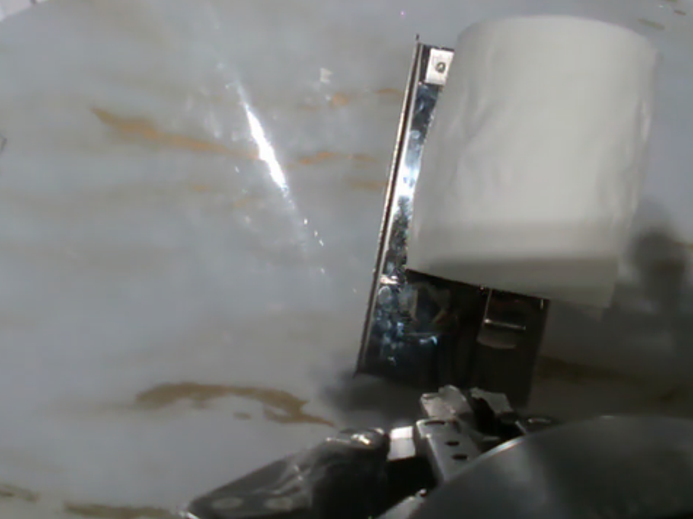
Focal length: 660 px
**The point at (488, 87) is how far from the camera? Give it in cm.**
Somewhere near 26.2 cm.

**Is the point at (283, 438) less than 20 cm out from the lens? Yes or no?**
No

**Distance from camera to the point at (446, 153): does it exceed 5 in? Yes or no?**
Yes

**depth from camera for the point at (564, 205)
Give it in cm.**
25.2 cm from the camera.

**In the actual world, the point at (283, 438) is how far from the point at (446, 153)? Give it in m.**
My estimate is 0.189 m.

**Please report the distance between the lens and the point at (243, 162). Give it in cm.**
35.7 cm from the camera.

